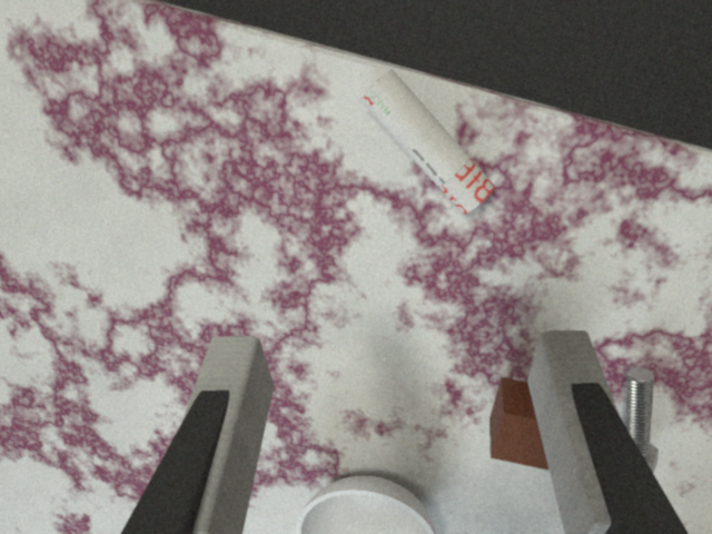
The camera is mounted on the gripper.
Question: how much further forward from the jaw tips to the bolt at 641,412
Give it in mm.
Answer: Close to 56mm.

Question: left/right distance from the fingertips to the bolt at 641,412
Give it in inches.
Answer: 4.6in right or so.

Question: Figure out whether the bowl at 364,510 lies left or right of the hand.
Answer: Left, as far as I can tell.

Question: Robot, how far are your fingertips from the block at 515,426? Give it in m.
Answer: My estimate: 0.141m.

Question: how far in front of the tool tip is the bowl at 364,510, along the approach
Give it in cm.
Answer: Something like 5.5cm.

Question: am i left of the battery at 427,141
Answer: yes

